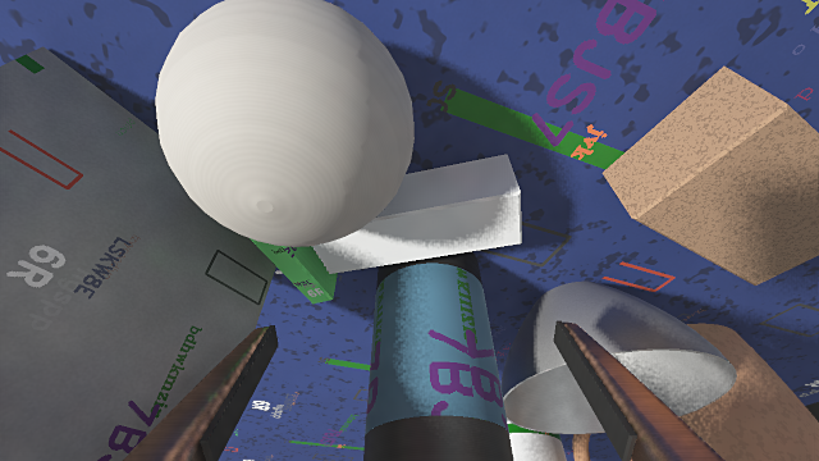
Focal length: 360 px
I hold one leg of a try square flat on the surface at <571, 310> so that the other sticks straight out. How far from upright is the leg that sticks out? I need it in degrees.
60°.
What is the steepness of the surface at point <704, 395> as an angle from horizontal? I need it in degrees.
80°.
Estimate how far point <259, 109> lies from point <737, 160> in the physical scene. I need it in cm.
12.0 cm.
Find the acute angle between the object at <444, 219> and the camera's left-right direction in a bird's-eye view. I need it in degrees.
14°.
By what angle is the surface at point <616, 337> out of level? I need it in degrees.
77°.
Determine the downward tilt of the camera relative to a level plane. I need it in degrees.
45°.
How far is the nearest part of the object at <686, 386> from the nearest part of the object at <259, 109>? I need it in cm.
9.1 cm.
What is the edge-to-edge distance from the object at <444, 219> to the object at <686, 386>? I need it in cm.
4.4 cm.
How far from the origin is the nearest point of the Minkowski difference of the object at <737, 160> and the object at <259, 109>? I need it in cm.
7.4 cm.
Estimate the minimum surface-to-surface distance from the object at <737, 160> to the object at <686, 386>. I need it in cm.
2.5 cm.
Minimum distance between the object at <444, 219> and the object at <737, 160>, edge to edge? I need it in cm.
3.3 cm.
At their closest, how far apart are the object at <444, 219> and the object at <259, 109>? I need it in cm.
1.1 cm.
